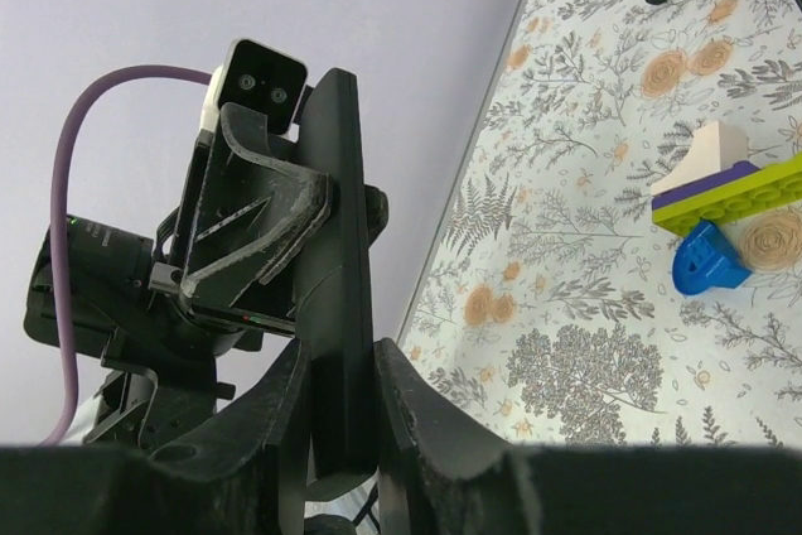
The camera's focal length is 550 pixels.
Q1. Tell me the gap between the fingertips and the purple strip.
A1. Around 31.0 cm, I'd say.

